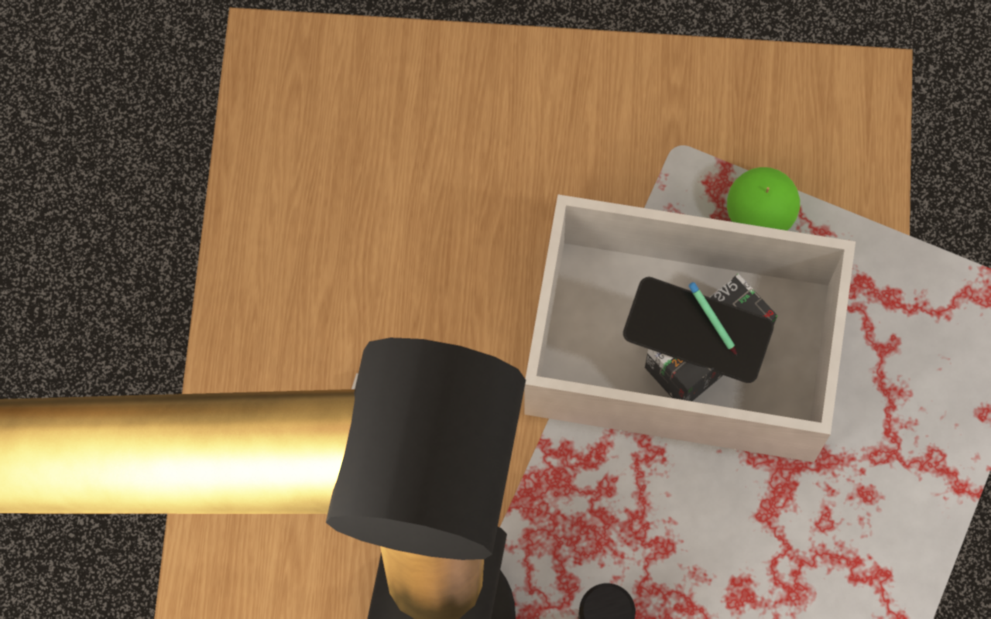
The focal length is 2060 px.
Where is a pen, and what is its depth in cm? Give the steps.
Position in the image: (712, 317)
Opposite edges: (690, 283), (736, 355)
Span in pixels = sqrt((736 - 690)**2 + (355 - 283)**2) = 85 px
Actual span ~ 8.9 cm
Distance = focal length * actual span / span in pixels = 2060 * 8.9 / 85 = 215.7 cm
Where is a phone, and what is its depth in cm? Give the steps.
Position in the image: (693, 332)
Opposite edges: (631, 306), (765, 353)
Span in pixels = sqrt((765 - 631)**2 + (353 - 306)**2) = 142 px
Actual span ~ 14.3 cm
Distance = focal length * actual span / span in pixels = 2060 * 14.3 / 142 = 207.5 cm
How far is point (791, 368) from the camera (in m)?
2.135
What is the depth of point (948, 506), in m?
2.093
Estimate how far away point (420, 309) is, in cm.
216.4
